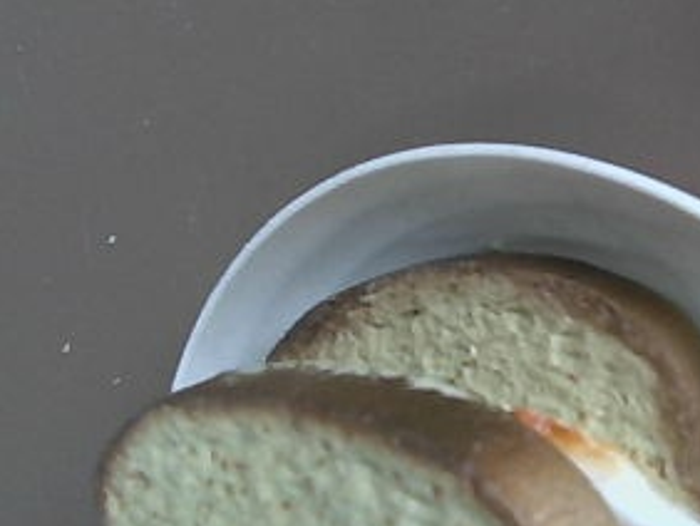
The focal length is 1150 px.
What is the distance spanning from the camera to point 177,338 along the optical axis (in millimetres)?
303

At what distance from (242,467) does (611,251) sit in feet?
0.224

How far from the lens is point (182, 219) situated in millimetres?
295

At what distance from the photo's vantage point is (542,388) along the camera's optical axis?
0.620ft

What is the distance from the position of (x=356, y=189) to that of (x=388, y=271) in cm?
2.2

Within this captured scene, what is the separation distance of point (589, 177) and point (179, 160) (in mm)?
140

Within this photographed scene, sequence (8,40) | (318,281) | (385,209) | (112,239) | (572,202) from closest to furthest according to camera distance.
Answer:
(572,202) → (385,209) → (318,281) → (112,239) → (8,40)

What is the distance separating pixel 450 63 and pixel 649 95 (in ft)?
0.152

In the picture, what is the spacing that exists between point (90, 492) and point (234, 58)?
143mm

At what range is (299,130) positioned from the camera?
26.0 centimetres

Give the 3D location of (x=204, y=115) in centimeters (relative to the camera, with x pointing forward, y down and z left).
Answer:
(28.3, -3.6, 3.4)

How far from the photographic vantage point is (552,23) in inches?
8.11

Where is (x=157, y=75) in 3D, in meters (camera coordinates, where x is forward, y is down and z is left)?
(0.294, -0.047, 0.047)

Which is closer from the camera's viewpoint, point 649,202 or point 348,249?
point 649,202

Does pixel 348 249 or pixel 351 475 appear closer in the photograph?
pixel 351 475

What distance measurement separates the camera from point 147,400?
31.7cm

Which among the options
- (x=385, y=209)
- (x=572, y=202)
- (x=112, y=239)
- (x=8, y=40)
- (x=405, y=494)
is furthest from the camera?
(x=8, y=40)

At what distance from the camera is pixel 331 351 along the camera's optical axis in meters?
0.227

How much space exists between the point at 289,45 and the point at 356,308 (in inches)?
2.72

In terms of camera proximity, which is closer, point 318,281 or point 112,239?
point 318,281

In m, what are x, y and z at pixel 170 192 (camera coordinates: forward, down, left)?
(0.297, -0.018, 0.045)

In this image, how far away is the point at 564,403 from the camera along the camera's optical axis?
186 mm

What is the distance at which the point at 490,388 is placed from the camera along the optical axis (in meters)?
0.197
